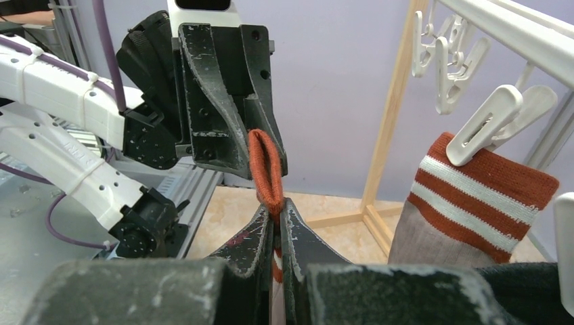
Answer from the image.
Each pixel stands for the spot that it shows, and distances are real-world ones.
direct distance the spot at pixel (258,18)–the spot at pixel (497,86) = 49.3 cm
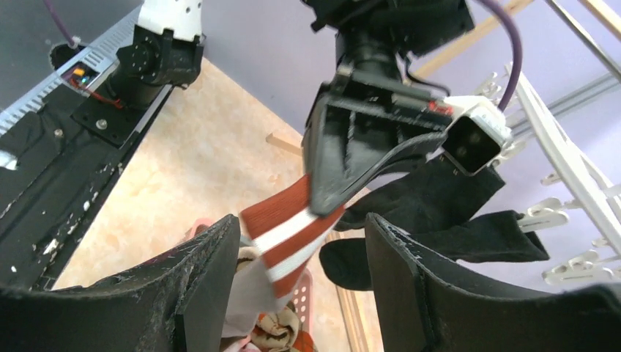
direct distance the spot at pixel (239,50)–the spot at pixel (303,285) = 56.5 cm
